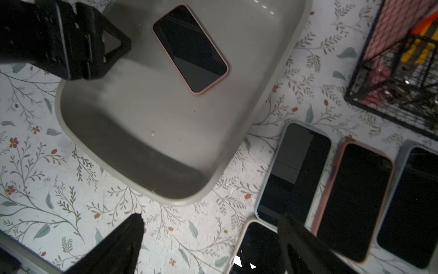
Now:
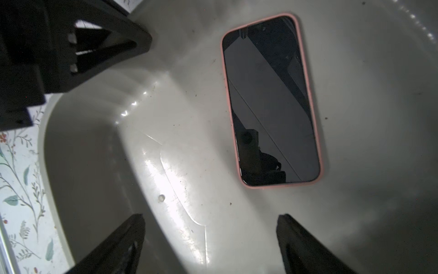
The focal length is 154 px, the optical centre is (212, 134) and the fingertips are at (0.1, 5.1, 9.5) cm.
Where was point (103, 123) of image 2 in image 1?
[94, 109]
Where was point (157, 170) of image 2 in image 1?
[141, 118]
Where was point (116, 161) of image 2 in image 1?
[112, 129]
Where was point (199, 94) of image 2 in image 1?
[152, 63]
